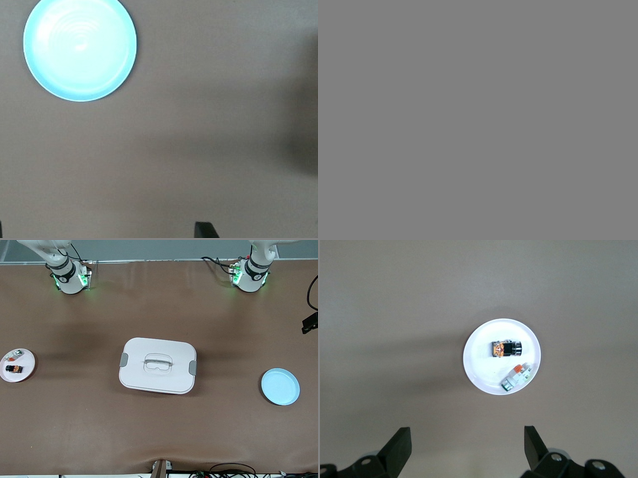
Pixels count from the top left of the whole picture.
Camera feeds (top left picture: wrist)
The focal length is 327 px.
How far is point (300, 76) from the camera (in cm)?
54.5
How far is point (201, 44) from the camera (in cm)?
54.3
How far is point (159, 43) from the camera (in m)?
0.546
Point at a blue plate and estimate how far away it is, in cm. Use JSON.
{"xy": [81, 42], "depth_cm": 54.6}
